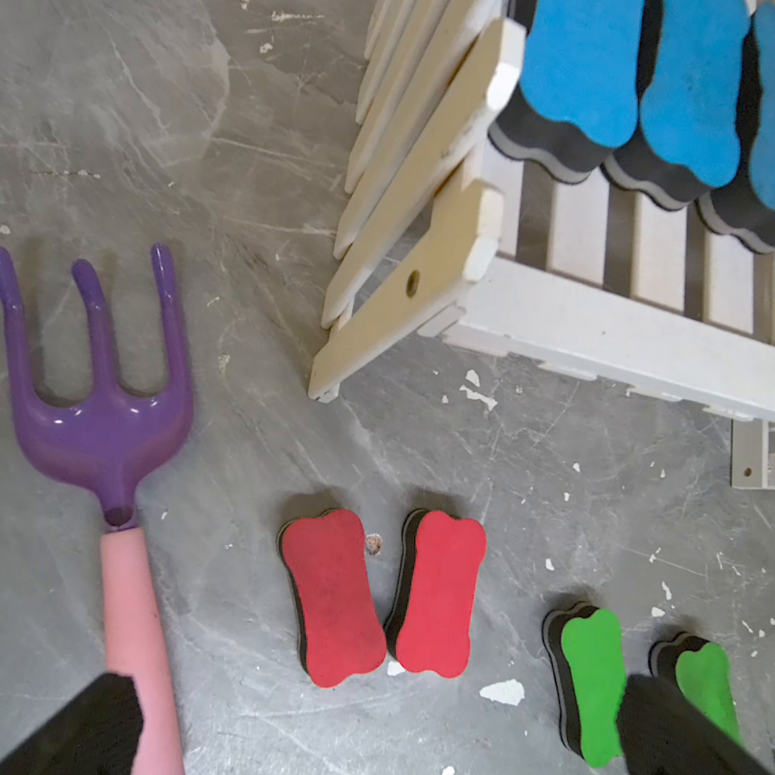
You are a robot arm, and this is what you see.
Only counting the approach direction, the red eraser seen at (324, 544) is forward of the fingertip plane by 0.123 meters.
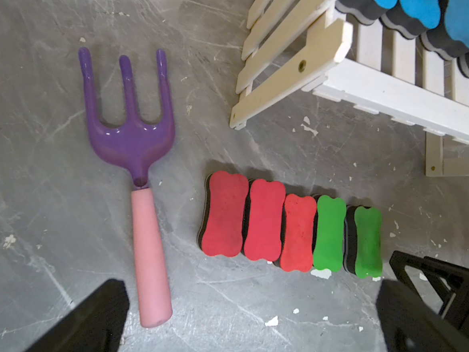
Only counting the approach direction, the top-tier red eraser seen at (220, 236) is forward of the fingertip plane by 0.118 meters.
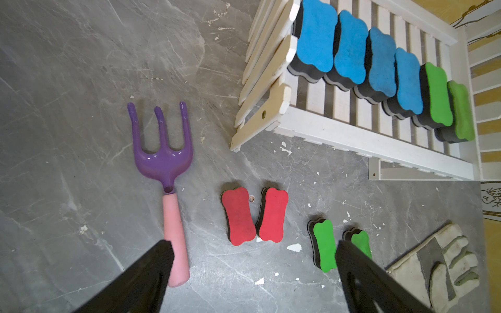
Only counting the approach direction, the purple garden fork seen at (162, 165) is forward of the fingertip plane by 0.138 meters.
